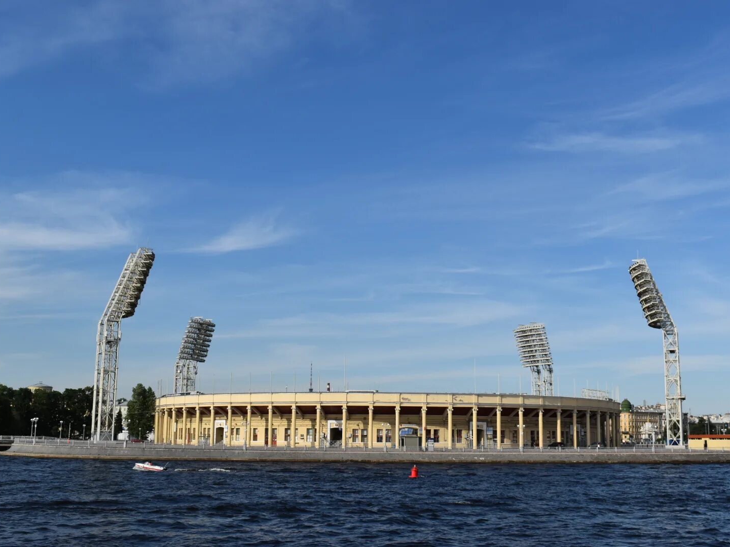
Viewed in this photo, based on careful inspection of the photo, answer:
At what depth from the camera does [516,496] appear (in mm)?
60904

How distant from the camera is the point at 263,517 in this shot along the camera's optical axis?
48955 millimetres

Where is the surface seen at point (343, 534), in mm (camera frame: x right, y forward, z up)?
(-1165, 43008, -14513)

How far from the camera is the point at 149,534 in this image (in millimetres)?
42248

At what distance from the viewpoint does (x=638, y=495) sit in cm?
6310

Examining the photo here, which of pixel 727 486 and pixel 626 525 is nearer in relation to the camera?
pixel 626 525

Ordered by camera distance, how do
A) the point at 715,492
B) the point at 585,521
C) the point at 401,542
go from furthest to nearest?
the point at 715,492, the point at 585,521, the point at 401,542

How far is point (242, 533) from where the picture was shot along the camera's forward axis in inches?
1702

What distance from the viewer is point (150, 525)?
45.3 meters

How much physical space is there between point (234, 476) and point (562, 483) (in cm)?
3112

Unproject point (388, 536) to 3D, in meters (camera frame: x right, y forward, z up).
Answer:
(1.26, 42.21, -14.36)

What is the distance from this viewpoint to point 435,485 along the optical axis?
68.6 metres

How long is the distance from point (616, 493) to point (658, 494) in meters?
3.53

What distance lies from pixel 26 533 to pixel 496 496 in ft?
112

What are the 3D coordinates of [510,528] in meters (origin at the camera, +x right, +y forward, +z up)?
(8.55, 45.37, -14.95)

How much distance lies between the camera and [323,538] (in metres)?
41.9

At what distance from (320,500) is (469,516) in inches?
500

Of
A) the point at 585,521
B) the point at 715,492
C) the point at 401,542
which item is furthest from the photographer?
the point at 715,492

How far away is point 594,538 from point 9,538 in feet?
102

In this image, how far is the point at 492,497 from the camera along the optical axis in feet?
197

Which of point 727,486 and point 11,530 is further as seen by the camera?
point 727,486

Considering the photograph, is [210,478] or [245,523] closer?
[245,523]

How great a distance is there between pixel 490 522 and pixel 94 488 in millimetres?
34869
